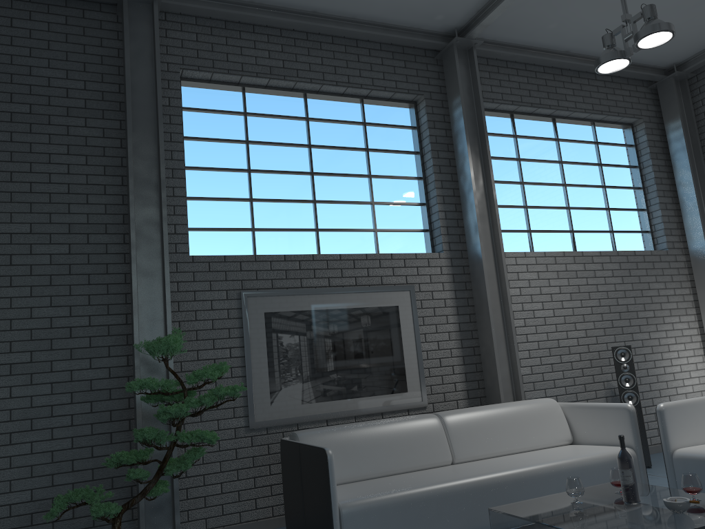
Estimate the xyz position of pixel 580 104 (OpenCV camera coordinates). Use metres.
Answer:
(2.40, -1.69, 6.43)

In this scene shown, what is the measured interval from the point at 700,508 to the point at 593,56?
4.90m

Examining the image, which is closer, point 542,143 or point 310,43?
point 310,43

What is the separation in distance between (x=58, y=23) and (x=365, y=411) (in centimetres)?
370

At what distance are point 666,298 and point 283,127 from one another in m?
4.30

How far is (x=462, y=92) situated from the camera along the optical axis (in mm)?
5446

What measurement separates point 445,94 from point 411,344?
94.5 inches

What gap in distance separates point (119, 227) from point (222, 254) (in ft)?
2.63

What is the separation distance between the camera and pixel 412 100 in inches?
227

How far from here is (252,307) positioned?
4603mm

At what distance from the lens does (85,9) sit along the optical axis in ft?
15.0

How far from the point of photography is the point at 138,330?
4063 millimetres

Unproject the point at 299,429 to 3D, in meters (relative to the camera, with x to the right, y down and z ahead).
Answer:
(-0.40, 1.24, 4.58)

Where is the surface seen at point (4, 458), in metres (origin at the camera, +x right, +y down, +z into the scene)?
(-2.17, 1.21, 3.81)

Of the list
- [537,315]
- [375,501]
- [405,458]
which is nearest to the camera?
[375,501]

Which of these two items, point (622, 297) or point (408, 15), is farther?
point (622, 297)

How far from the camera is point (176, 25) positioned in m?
4.83

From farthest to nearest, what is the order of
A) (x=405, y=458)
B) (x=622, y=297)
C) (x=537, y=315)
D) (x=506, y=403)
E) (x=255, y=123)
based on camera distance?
(x=622, y=297)
(x=537, y=315)
(x=255, y=123)
(x=506, y=403)
(x=405, y=458)

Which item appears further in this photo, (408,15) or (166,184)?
(408,15)

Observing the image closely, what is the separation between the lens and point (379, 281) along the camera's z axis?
16.7 feet

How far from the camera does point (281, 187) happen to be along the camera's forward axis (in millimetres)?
5119

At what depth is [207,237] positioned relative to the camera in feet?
15.7

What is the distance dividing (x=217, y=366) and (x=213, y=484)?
1454mm
